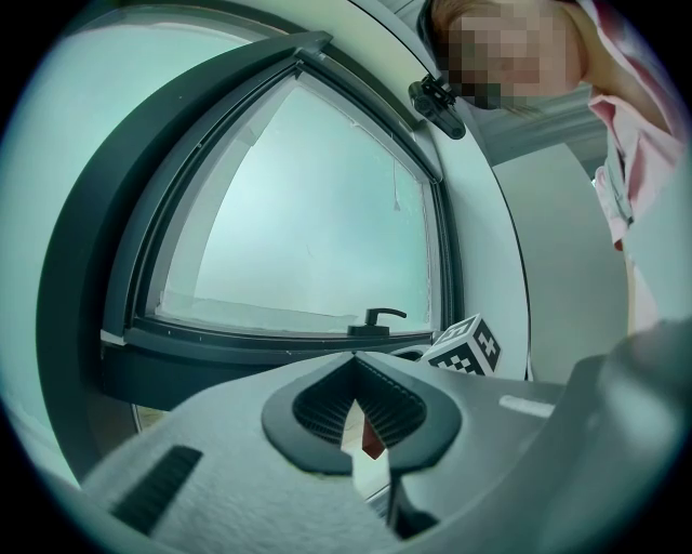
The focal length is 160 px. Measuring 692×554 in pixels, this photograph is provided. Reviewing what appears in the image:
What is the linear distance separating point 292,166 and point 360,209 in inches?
8.19

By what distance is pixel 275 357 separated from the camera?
0.176 meters

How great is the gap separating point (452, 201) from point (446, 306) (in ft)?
1.767

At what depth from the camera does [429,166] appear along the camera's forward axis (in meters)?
0.660

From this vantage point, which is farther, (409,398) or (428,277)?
(428,277)

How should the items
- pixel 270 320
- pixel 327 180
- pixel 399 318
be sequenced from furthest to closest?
pixel 399 318, pixel 327 180, pixel 270 320

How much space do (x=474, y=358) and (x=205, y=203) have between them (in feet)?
1.418

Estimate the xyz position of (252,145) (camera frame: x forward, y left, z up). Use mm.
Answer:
(261, 206, 272)

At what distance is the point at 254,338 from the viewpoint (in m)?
0.191

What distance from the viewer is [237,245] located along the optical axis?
0.238 meters

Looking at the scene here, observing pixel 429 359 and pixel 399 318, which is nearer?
pixel 429 359

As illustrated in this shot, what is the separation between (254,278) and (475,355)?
0.325 metres

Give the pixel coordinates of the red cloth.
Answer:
[372, 435]

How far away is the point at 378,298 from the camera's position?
43.0cm

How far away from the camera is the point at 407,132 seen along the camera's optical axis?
0.535m

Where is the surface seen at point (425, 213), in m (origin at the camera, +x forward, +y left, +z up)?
(0.727, -0.364, 0.295)

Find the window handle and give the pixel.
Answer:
(372, 318)

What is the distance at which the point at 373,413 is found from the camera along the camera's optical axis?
0.281 ft

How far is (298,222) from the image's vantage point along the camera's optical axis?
0.315m
